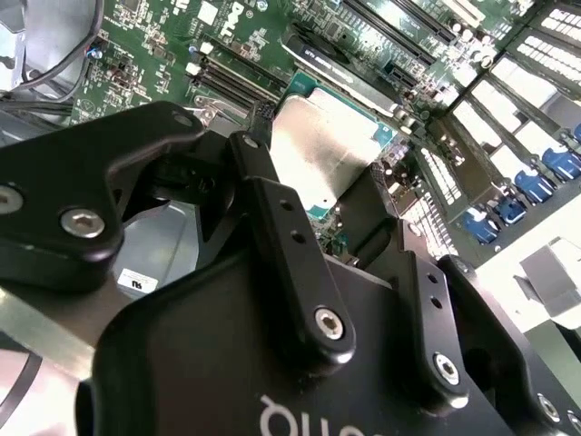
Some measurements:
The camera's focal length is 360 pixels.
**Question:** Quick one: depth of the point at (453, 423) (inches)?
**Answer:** About 2.8 inches.

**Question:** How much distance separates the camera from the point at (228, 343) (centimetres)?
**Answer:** Estimated at 6.2 centimetres.

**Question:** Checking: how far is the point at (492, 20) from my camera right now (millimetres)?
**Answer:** Close to 273 millimetres.

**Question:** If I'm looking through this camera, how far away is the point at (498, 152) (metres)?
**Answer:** Maybe 0.246 metres.

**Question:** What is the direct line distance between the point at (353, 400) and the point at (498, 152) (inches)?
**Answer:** Approximately 9.3 inches.

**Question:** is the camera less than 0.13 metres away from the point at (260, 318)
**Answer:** yes

